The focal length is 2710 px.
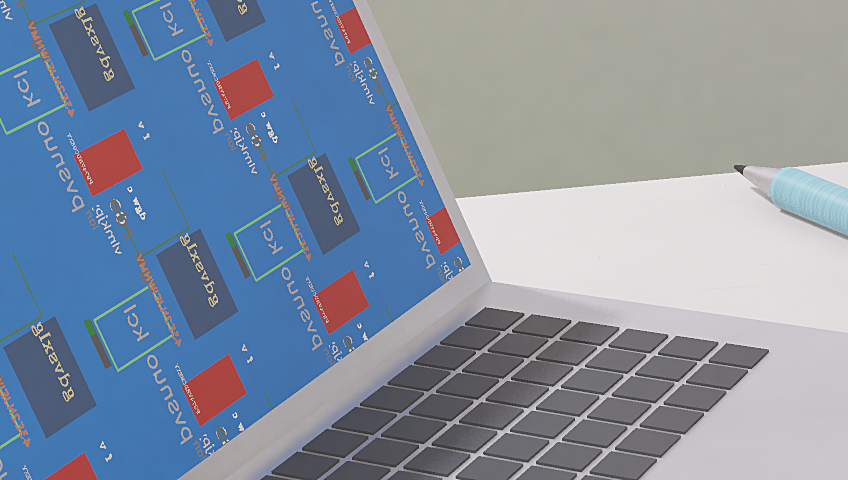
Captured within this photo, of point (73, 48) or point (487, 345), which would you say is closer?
point (73, 48)

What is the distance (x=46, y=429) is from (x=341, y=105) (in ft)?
0.692

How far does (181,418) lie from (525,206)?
0.991 ft

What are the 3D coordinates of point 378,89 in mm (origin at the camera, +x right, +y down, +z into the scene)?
(-17, -55, 994)

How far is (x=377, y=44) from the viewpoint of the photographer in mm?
1002

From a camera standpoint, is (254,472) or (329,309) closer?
(254,472)

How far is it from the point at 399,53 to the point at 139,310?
109.25 inches

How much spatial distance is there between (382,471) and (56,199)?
13.5 centimetres

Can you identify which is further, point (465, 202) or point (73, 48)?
point (465, 202)

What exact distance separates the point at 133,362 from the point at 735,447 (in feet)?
0.636

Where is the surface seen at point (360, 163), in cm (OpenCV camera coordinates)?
(-2.3, -2.7, 97.3)

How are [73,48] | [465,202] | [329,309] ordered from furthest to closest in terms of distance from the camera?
[465,202]
[329,309]
[73,48]

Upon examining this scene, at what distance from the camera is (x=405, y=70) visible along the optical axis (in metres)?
3.624

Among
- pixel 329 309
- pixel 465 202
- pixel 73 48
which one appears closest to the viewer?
pixel 73 48

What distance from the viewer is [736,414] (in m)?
0.892

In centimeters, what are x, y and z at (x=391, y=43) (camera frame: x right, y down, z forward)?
(-4.3, -26.2, 361.8)

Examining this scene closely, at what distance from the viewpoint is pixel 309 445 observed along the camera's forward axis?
88.7cm

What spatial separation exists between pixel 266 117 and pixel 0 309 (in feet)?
0.524

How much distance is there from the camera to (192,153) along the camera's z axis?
2.951 ft

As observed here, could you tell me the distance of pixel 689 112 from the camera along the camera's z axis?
3.484 m

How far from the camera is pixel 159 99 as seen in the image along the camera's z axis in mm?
893

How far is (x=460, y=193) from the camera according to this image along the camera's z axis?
3.656 m

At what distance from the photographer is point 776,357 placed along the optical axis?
3.065 ft
